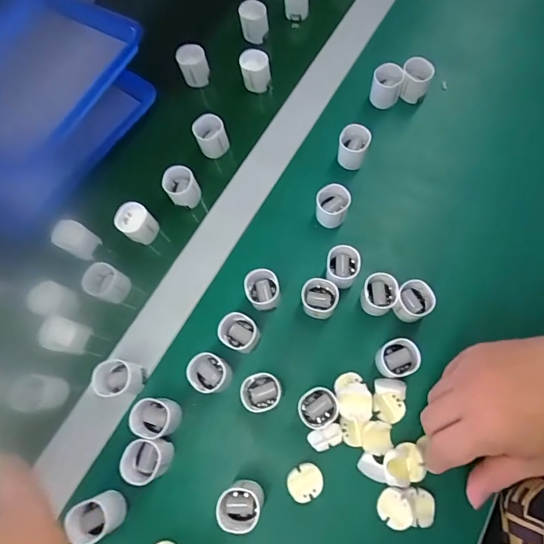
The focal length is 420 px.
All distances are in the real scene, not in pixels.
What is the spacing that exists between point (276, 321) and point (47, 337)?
20.0 centimetres

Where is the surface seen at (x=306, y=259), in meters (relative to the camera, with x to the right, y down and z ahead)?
(0.033, -0.013, 0.399)

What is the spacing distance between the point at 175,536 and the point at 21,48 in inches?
21.06

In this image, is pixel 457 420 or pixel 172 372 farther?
pixel 172 372

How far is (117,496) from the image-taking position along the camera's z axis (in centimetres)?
35.7

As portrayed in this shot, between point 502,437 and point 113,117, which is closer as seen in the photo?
point 502,437

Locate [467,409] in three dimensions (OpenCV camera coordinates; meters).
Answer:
(0.130, 0.091, 0.281)

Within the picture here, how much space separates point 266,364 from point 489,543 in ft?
0.735

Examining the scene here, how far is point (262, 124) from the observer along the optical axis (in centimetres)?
51.9

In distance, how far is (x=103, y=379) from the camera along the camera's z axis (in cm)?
35.9

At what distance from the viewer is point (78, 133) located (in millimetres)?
528

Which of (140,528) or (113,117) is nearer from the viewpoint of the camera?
(140,528)

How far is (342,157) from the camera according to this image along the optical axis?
0.421 metres

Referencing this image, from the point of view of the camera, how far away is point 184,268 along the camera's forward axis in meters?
0.431

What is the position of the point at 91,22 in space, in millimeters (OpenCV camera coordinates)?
(-204, -283, 476)

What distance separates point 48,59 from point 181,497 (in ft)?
1.616

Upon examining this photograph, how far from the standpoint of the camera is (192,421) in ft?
1.220

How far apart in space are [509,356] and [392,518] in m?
0.154

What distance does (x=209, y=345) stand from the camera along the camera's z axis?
1.270 feet

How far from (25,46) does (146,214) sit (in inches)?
10.98

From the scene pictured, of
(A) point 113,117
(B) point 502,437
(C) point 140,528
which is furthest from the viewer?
(A) point 113,117

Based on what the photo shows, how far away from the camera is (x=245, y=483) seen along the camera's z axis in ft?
1.167

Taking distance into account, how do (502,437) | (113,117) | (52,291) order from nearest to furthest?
(502,437)
(52,291)
(113,117)
